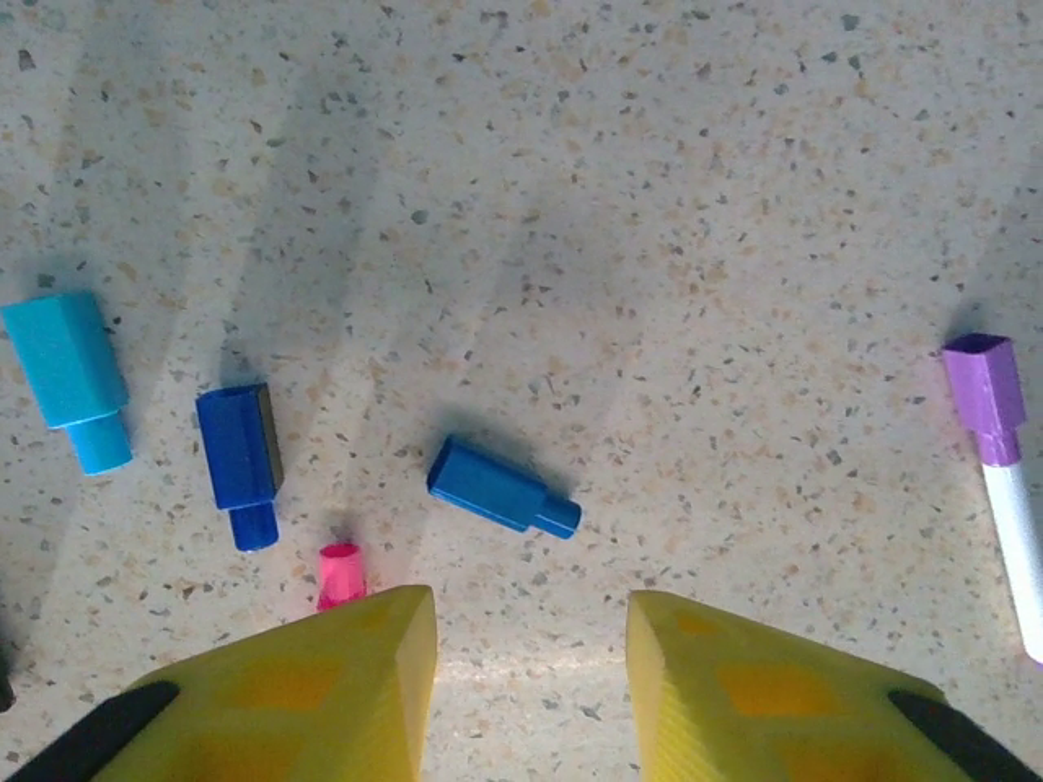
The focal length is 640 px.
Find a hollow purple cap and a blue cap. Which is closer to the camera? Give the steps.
Hollow purple cap: at (980, 359), depth ≈ 15.7 cm
Blue cap: at (59, 338), depth ≈ 11.7 cm
Compare the depths: 11.7 < 15.7
Closer: blue cap
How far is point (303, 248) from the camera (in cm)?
13.2
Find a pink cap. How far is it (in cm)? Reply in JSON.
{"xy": [343, 574], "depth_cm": 13.7}
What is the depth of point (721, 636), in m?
0.07
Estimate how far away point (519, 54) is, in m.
0.13
